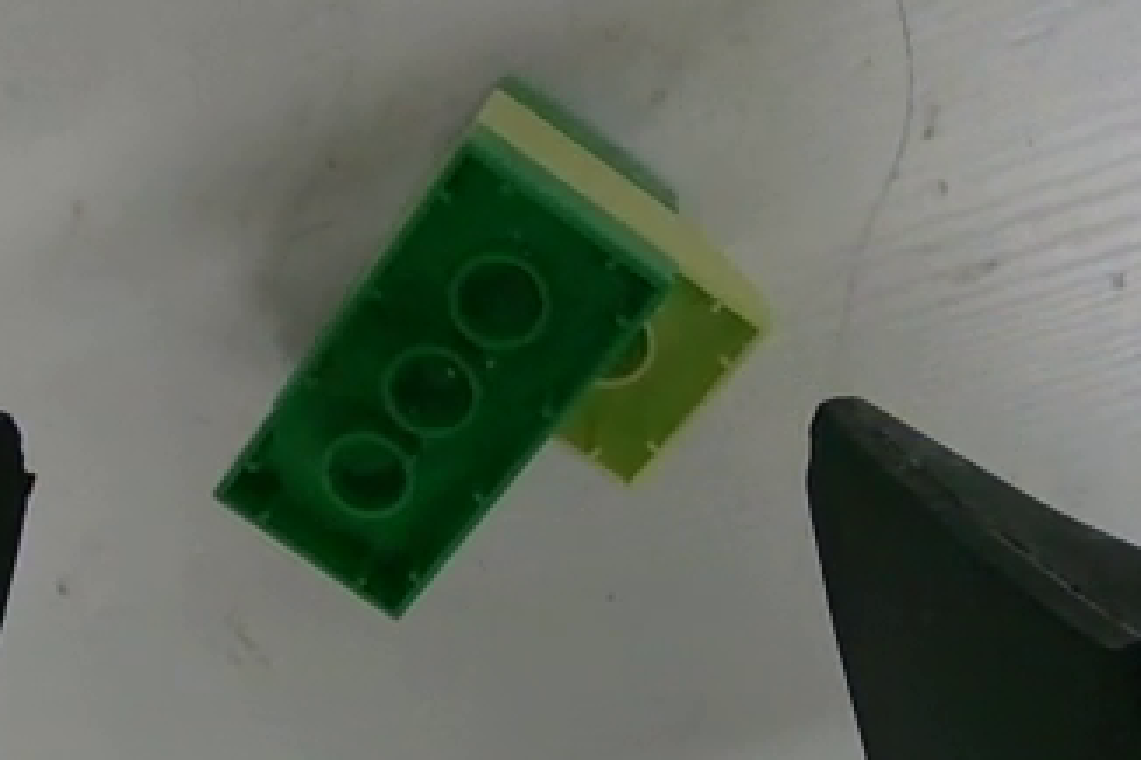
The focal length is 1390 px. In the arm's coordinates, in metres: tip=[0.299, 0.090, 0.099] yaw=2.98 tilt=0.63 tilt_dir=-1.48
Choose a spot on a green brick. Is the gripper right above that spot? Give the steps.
Green brick: pixel (491, 316)
Where the gripper would land: (465, 341)
Gap right in the picture ≈ 0.003 m
Gap up in the picture ≈ 0.004 m
Picture right, in the arm's axes = (cos(yaw), sin(yaw)) = (cos(2.98), sin(2.98)) = (-0.987, 0.161)
Picture up, in the arm's axes = (-sin(yaw), cos(yaw)) = (-0.161, -0.987)
Move = gap right · picture right + gap up · picture up = 0.003 · (-0.987, 0.161) + 0.004 · (-0.161, -0.987) = (-0.004, -0.003) m
Target = tip + move = (0.299, 0.090) + (-0.004, -0.003) = (0.295, 0.087) m
Length of the move = √((-0.004)² + (-0.003)²) = 0.005 m
Lined up (within 0.02 m)? 0.005 < 0.02, so yes
